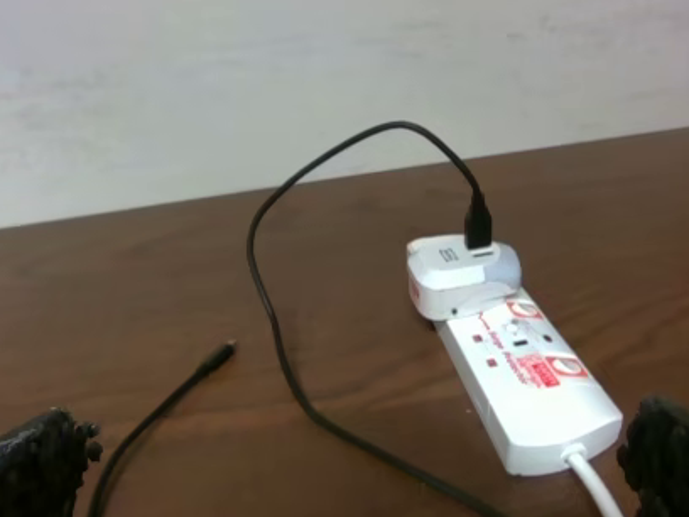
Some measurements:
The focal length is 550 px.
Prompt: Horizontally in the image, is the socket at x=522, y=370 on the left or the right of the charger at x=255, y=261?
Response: Right.

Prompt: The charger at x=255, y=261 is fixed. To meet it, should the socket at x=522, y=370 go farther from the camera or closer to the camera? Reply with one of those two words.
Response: Farther.

